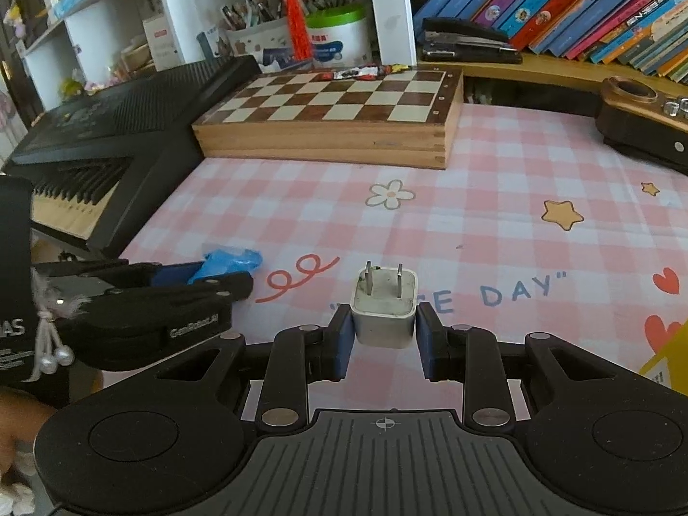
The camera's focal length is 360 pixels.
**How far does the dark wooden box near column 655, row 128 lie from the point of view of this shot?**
26.9 cm or so.

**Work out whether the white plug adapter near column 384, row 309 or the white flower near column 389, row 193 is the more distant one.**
The white flower is more distant.

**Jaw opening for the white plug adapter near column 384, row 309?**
That'd be about 2.3 cm.

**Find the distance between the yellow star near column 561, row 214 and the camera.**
It's about 26.0 cm away.

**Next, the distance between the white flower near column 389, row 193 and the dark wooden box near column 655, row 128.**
They're about 26.9 cm apart.

